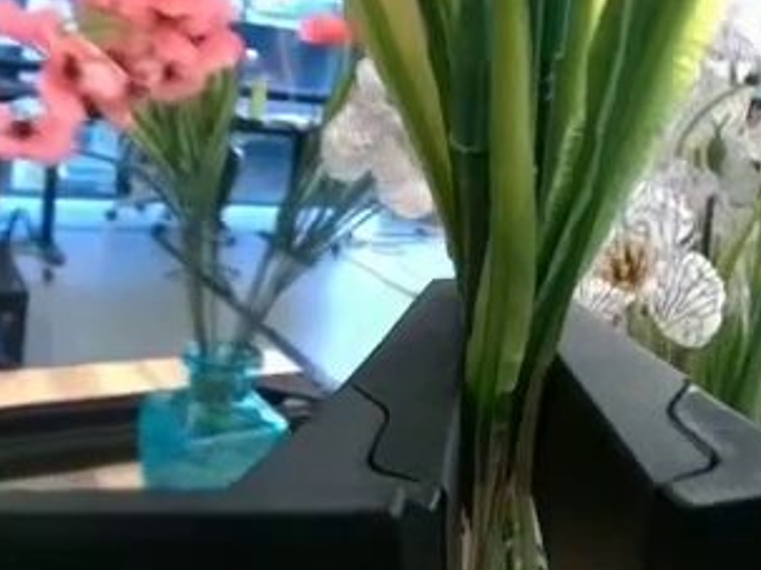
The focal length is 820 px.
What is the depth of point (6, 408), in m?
0.583
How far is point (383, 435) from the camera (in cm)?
6.5
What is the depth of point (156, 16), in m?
0.319
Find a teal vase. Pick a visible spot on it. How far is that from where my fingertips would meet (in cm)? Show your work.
Where the fingertips would meet: at (506, 320), depth: about 10.9 cm
Teal vase: at (212, 428), depth: about 44.7 cm
Ahead = object depth - fingertip depth = 44.7 - 10.9 = 33.8 cm
Right of the fingertips: about -12.9 cm
Down from the fingertips: about 11.7 cm
Total distance = sqrt(ahead^2 + right^2 + down^2) = sqrt(33.8^2 + (-12.9)^2 + 11.7^2) = 38.0 cm
